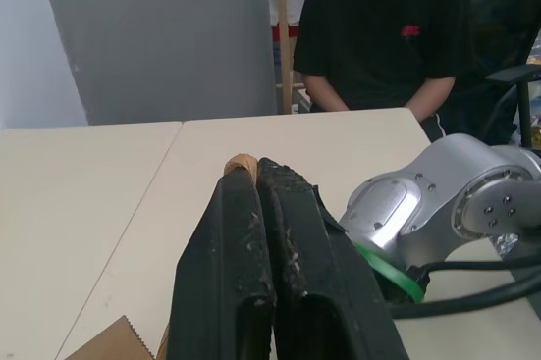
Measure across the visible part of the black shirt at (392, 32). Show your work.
Real size ≈ 39.9 cm
Edges: (297, 41), (467, 25)
Apparent size = sqrt((467 - 297)^2 + (41 - 25)^2) = 171 px
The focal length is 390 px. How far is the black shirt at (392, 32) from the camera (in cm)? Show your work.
Distance = focal length * real size / apparent size = 390 * 39.9 / 171 = 91.0 cm
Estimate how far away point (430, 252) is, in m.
0.23
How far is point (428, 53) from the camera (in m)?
0.94
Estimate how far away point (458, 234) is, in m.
0.23
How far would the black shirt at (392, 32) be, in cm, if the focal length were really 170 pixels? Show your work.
Distance = focal length * real size / apparent size = 170 * 39.9 / 171 = 39.7 cm
